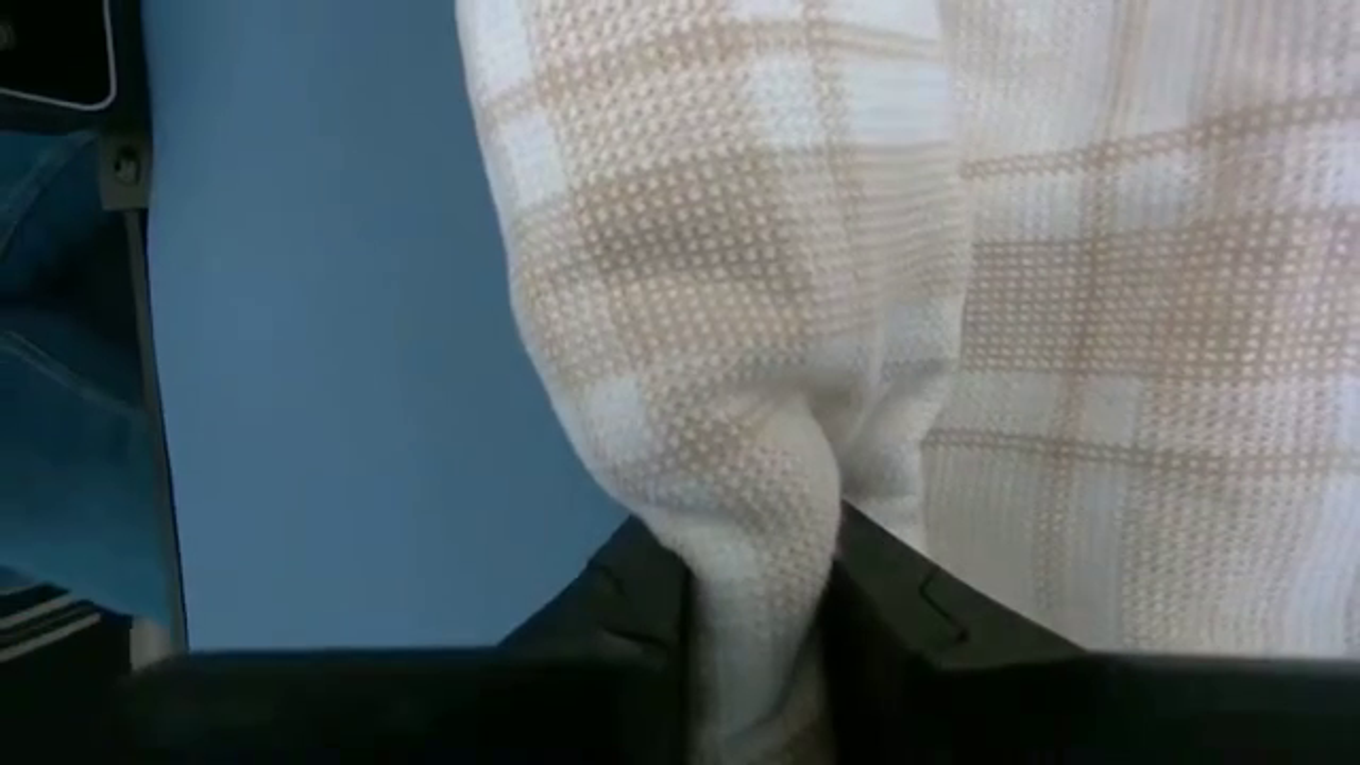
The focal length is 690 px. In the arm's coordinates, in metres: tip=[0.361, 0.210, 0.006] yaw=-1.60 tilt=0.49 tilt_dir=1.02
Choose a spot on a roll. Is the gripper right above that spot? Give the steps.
Roll: pixel (749, 479)
Going straight down, the gripper lands at: (771, 486)
Error right in the picture ≈ 0.012 m, ignoring height (the point only appears left of the landing spot because of the viewpoint)
Error up in the picture ≈ 0.012 m
Picture right, in the arm's axes = (cos(yaw), sin(yaw)) = (cos(-1.60), sin(-1.60)) = (-0.029, -1.000)
Picture up, in the arm's axes = (-sin(yaw), cos(yaw)) = (1.000, -0.029)
Move = error right × picture right + error up × picture up = 0.012 × (-0.029, -1.000) + 0.012 × (1.000, -0.029) = (0.012, -0.012) m
Target = tip + move = (0.361, 0.210) + (0.012, -0.012) = (0.373, 0.198) m
Distance to move = √(0.012² + (-0.012)²) = 0.017 m
Lined up (within 0.02 m)? 0.017 < 0.02, so yes
